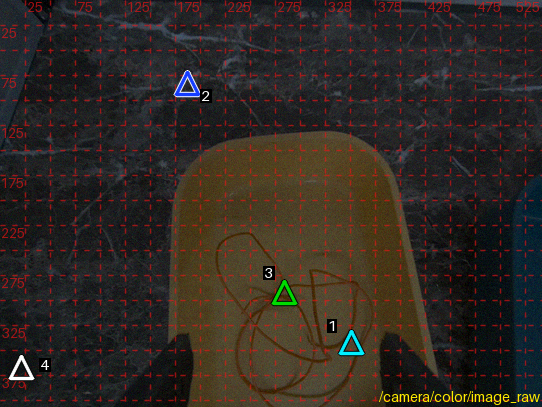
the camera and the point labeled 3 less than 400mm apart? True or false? true
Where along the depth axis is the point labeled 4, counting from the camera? The z-distance from the camera to the point labeled 4 is 236mm.
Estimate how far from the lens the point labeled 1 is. The point labeled 1 is at a depth of 219mm.
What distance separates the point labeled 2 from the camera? In this image, the depth of the point labeled 2 is roughly 297mm.
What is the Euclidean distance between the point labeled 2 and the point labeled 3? The estimated distance from the point labeled 3 to the point labeled 2 is 232mm.
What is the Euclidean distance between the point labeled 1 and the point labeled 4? The Euclidean distance from the point labeled 1 to the point labeled 4 measures 276mm.
